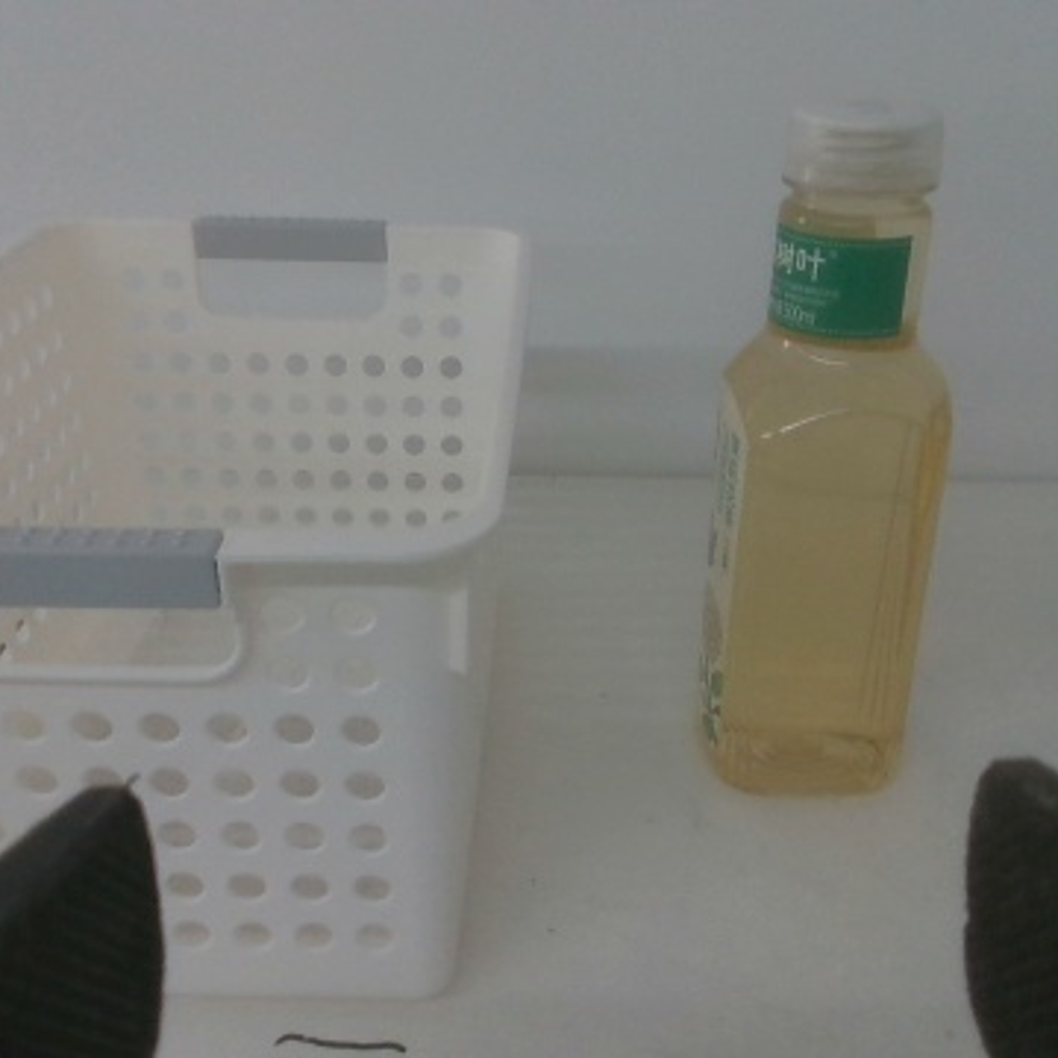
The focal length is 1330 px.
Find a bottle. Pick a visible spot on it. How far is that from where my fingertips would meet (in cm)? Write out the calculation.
Where the fingertips would meet: pixel (576, 855), depth ~ 11.9 cm
Bottle: pixel (836, 398), depth ~ 34.5 cm
Ahead = object depth - fingertip depth = 34.5 - 11.9 = 22.6 cm
Right of the fingertips ~ 7.4 cm
Down from the fingertips ~ -6.4 cm
Distance = sqrt(ahead**2 + right**2 + down**2) = sqrt(22.6**2 + 7.4**2 + (-6.4)**2) = 24.6 cm
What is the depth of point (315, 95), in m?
0.56
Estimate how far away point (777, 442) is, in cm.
35.2
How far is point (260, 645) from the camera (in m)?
0.27
